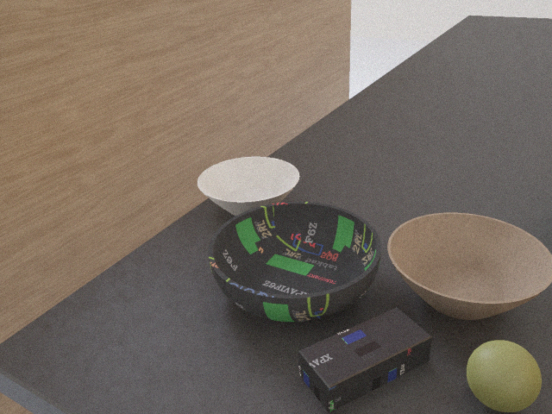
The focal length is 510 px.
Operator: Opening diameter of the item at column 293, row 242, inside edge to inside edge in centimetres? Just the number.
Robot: 12.5
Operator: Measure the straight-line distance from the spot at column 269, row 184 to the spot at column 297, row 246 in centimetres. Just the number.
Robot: 11.5
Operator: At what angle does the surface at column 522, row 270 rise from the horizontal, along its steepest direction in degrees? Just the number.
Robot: 53
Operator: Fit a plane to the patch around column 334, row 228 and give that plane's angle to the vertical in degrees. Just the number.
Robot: 22
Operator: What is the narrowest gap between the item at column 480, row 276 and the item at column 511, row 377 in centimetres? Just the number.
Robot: 2.5
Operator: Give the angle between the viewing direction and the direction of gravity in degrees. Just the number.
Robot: 61
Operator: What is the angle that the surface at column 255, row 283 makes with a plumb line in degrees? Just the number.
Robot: 90
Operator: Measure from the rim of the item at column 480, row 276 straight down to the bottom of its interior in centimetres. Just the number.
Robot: 3.5
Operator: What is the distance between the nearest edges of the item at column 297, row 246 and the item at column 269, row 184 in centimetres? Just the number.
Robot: 2.2
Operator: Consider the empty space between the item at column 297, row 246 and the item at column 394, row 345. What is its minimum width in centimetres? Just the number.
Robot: 1.9
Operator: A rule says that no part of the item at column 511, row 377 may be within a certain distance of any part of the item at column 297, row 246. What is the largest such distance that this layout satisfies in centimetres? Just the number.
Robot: 8.2
